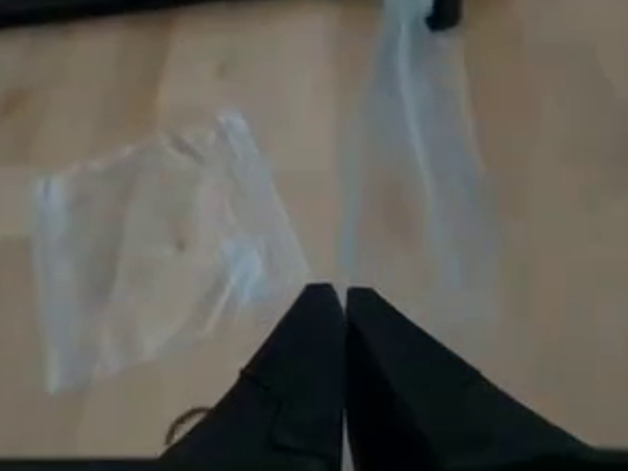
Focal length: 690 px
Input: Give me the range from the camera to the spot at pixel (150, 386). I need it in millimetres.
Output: 354
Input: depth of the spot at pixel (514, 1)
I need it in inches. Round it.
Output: 20
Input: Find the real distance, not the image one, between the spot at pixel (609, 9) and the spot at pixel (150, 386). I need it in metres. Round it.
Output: 0.39
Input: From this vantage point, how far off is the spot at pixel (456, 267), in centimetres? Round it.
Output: 37
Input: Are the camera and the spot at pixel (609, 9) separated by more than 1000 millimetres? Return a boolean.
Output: False
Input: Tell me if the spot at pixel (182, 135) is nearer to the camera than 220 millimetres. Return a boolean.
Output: False
